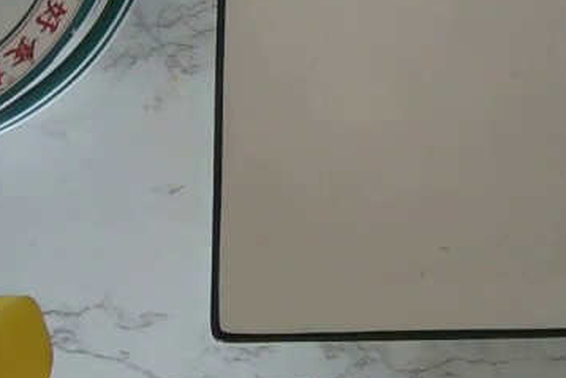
[request] Which way, left or right, should the plain square plate seen at (484, 51) be pushed, as seen from the camera, to bring it to the middle of the picture?
[reply] left
[request] After a top-bottom mirror of this image, would the part of the plain square plate seen at (484, 51) sit in the right or left half?
[reply] right
